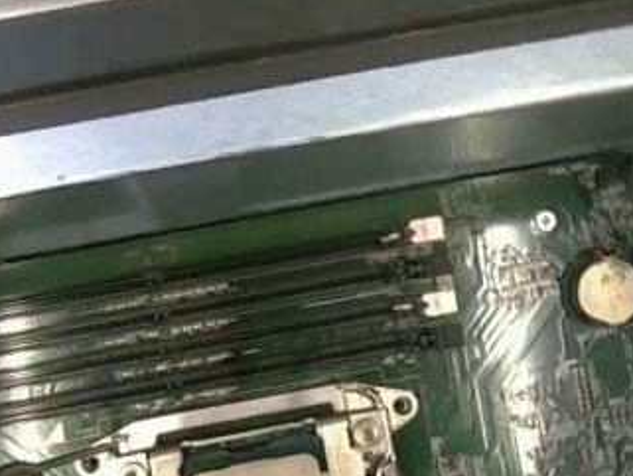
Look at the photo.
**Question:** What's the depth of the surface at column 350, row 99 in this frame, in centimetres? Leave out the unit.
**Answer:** 8.7

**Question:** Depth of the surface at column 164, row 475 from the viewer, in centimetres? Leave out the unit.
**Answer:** 21.6

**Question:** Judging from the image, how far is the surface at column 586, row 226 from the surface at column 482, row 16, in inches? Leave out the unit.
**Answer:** 6.7

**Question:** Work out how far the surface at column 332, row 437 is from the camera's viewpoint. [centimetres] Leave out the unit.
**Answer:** 22.4

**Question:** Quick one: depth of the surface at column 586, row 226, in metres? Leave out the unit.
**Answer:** 0.247

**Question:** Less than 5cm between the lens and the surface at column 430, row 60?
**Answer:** No.

